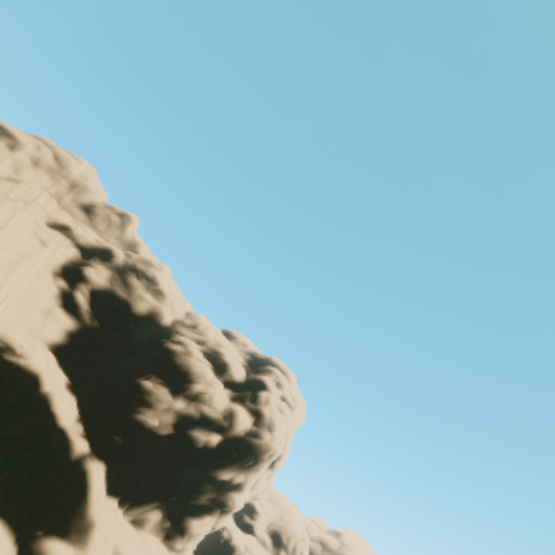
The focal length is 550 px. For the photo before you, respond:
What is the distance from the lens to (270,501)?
67592 millimetres

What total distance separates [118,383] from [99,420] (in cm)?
292

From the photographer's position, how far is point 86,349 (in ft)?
113

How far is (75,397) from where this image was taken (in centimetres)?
2901

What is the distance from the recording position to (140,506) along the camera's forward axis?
30.4 m

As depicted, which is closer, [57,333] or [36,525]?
[36,525]

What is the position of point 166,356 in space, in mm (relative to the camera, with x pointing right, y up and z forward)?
(-7289, -5360, 35802)

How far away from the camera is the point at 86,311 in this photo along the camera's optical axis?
35.9 m

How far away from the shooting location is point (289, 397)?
41.5m

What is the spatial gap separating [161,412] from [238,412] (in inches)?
226

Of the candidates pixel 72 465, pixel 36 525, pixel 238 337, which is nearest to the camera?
pixel 36 525

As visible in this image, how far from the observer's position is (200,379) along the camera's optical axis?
34.6 meters

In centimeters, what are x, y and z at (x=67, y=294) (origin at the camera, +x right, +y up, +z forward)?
(-1360, -132, 3578)

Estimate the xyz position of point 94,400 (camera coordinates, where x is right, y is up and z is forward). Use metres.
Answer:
(-10.19, -7.02, 30.26)

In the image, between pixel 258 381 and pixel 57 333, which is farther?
pixel 258 381

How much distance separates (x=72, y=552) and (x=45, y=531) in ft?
5.32

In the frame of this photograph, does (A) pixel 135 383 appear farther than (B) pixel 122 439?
Yes

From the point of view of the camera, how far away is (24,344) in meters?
28.3

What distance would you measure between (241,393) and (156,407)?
7.46 m

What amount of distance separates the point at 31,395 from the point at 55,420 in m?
1.74

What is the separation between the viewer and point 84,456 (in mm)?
27848

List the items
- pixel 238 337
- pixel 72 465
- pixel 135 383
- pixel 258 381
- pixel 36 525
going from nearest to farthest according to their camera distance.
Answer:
1. pixel 36 525
2. pixel 72 465
3. pixel 135 383
4. pixel 258 381
5. pixel 238 337

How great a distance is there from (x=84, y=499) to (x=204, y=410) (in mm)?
8995
